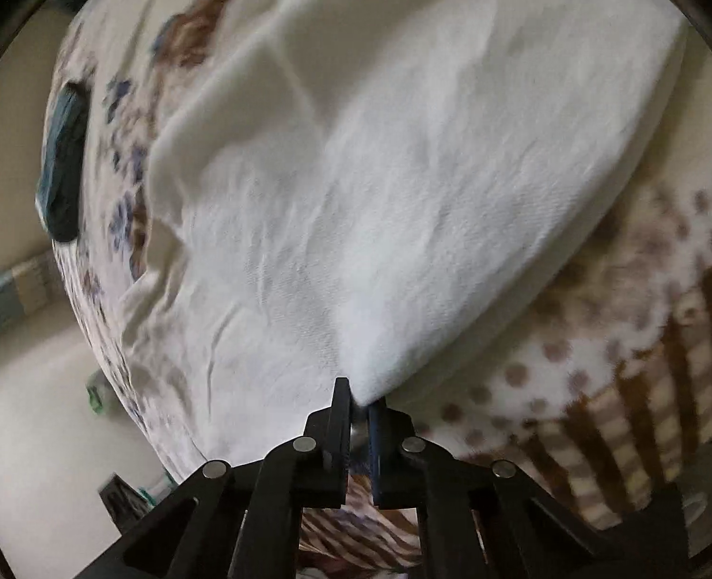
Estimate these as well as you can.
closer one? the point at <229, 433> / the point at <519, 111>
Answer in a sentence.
The point at <519, 111> is nearer the lens.
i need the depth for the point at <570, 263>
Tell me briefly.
77 mm from the camera.
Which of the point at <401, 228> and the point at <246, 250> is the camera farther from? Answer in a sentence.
It's the point at <246, 250>.
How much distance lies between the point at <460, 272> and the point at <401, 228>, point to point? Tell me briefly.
About 25 mm apart.
